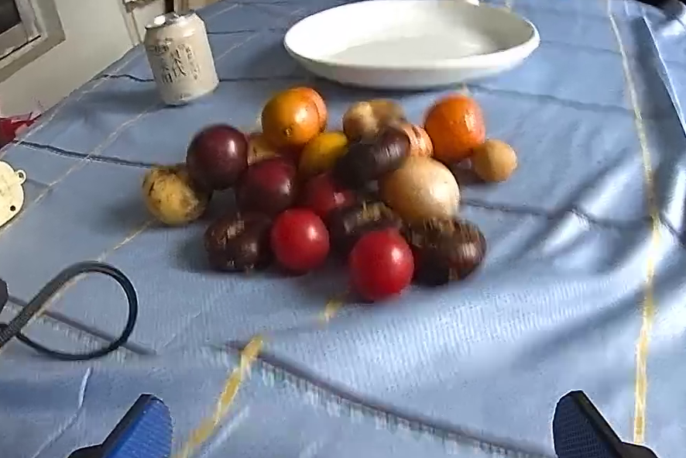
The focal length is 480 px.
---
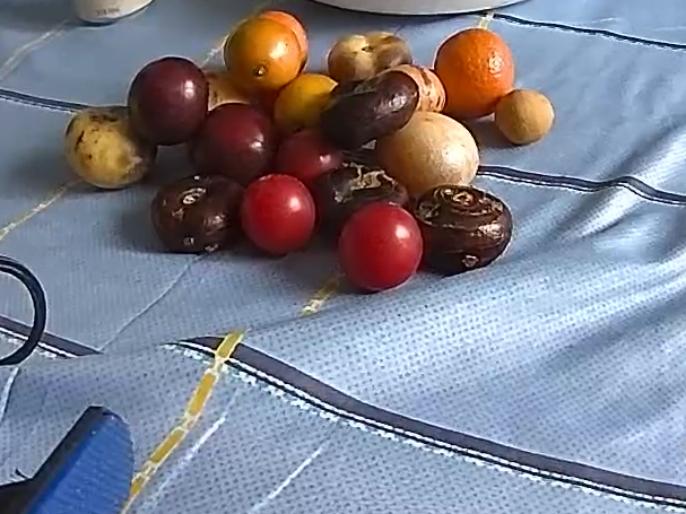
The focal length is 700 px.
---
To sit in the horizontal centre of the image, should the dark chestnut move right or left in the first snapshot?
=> right
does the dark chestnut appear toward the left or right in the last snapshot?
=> right
